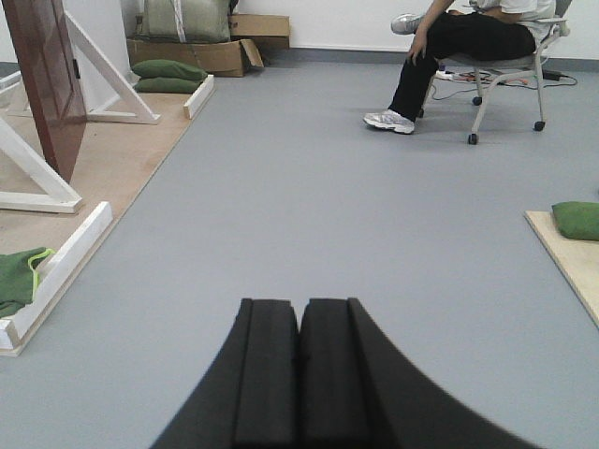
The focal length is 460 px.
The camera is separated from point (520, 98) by 10.8 feet.
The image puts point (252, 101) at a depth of 10.1 feet.
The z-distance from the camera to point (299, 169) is 7.4 feet.
